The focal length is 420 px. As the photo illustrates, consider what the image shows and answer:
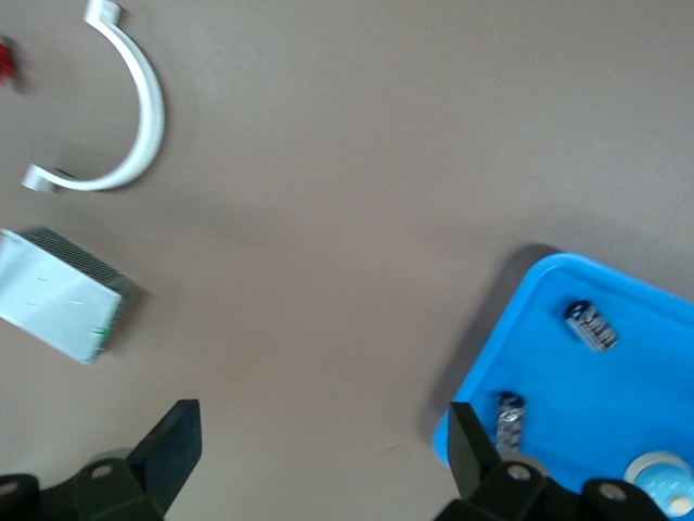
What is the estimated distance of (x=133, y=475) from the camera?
0.108 meters

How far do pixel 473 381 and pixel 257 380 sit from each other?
9.45 inches

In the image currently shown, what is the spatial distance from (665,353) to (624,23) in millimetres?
320

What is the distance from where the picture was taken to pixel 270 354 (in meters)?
0.474

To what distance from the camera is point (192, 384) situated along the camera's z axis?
1.622ft

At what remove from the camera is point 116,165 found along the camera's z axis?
16.91 inches

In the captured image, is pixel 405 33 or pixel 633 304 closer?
pixel 405 33

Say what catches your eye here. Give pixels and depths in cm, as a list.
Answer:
- small grey-and-white box (60,295): 43.3 cm

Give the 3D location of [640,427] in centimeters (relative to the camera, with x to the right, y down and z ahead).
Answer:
(31.8, 17.8, 45.6)

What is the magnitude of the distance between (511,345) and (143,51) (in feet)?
1.537

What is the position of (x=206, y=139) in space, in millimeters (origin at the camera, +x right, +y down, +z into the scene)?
(-142, -124, 414)

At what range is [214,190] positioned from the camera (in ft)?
1.402

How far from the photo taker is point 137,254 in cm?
45.5

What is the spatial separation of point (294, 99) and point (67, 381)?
1.421 feet

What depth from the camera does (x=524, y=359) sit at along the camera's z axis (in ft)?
1.463

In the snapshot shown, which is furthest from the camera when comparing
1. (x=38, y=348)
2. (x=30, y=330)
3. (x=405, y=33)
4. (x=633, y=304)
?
(x=38, y=348)

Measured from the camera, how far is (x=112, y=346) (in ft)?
1.606

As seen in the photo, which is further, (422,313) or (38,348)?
(38,348)
